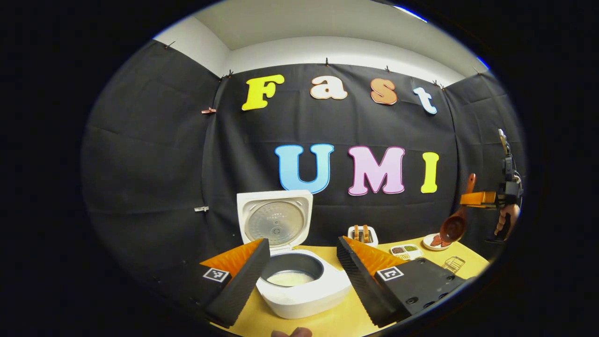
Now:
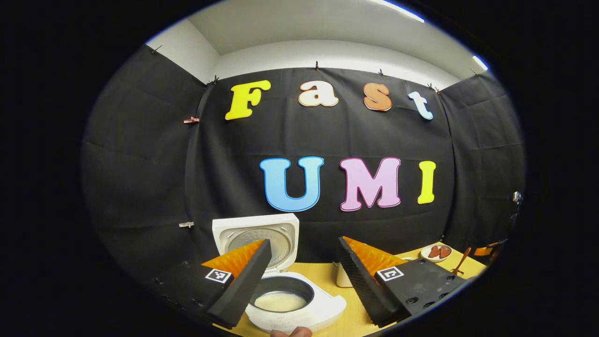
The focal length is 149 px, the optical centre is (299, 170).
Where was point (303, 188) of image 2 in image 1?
[315, 172]
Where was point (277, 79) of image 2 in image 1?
[290, 73]
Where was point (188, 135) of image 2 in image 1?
[206, 124]
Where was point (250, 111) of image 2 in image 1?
[265, 103]
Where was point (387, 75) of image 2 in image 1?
[393, 71]
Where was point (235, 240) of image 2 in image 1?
[256, 213]
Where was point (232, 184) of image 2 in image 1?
[248, 169]
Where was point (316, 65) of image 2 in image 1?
[326, 61]
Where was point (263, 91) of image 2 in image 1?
[277, 85]
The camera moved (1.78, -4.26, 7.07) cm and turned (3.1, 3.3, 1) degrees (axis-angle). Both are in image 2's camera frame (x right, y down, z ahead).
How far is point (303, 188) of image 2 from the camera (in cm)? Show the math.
Match in image 1: (315, 172)
Lens distortion: small
Without the rotation = (315, 172) rotated by (-3.1, -3.3, -1) degrees = (306, 180)
Disparity in y = 180 − 188 = -8 px, too small to triangulate
Depth by eye ≈ 74.6 cm
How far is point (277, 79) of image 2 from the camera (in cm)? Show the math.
Match in image 1: (290, 73)
Lens distortion: too large to triangulate
Depth by eye ≈ 81.9 cm
